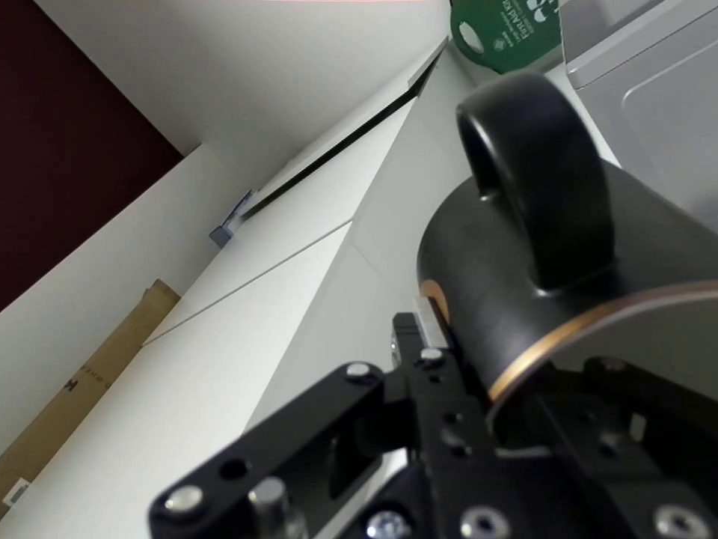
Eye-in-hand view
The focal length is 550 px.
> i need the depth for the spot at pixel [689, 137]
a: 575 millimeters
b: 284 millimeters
a
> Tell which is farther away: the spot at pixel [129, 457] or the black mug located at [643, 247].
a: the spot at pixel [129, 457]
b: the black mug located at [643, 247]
a
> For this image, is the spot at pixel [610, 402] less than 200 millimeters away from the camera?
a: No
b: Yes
b
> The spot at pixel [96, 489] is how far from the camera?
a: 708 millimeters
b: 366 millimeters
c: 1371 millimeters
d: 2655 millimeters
a
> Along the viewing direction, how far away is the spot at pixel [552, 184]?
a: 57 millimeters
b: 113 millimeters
b
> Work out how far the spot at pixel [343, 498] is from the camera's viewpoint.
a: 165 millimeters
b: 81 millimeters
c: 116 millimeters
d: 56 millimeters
c
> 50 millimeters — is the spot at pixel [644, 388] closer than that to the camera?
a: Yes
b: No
b
